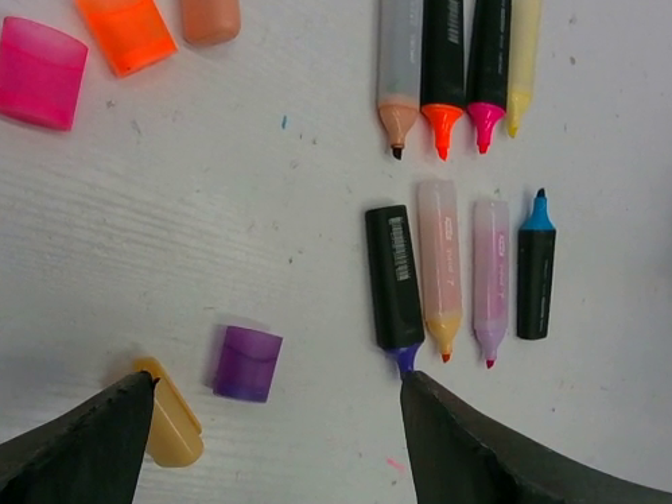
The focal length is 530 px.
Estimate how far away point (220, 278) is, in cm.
23.0
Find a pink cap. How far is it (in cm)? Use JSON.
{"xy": [39, 73], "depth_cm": 17.5}
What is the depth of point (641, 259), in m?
0.444
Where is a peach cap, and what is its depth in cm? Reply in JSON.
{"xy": [208, 0], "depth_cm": 20.1}
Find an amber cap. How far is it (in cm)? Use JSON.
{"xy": [173, 429], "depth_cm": 20.3}
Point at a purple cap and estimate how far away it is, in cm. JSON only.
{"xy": [247, 361], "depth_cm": 22.6}
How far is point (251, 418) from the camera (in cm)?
24.4
